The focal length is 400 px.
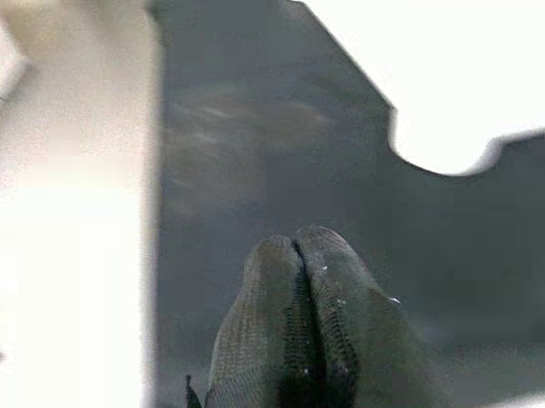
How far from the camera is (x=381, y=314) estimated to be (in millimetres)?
65

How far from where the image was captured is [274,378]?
2.29 inches

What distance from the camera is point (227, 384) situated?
6.0 cm

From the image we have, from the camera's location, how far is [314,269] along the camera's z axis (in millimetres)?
77

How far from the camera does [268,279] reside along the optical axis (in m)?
0.073

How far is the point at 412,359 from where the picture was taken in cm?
6.0

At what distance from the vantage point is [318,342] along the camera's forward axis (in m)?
0.065

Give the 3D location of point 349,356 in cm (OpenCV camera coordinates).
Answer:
(1.1, 2.3, 5.9)

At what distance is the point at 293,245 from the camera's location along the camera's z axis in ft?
0.284

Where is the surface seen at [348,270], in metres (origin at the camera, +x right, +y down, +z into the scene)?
(0.014, 0.012, 0.073)

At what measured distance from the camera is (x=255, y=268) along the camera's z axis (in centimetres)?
7.8

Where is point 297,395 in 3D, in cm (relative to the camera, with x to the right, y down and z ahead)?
(0.4, 2.8, 5.8)

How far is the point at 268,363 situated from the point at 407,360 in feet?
0.068
